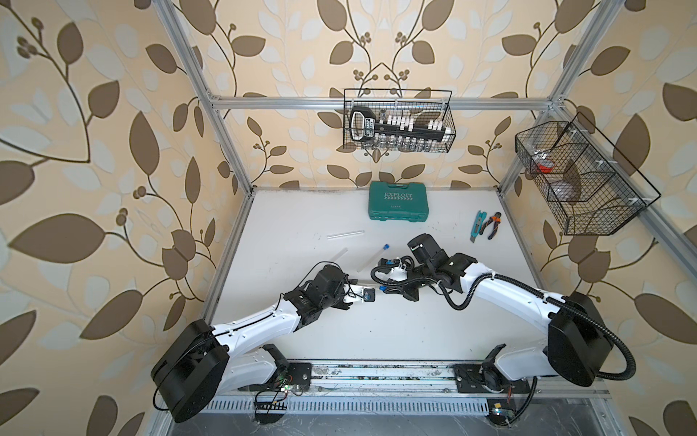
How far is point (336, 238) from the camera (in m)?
1.064
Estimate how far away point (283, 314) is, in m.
0.564
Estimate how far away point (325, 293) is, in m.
0.664
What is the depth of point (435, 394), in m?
0.734
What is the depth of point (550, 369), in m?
0.497
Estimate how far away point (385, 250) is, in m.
1.030
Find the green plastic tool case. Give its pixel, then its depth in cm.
(413, 206), 111.0 cm
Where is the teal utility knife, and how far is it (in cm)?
(480, 218), 111.2 cm
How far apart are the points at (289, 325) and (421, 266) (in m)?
0.356
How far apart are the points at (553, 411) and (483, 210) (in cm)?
69.7
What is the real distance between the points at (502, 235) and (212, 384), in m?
1.053
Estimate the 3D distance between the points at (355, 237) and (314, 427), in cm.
60.1
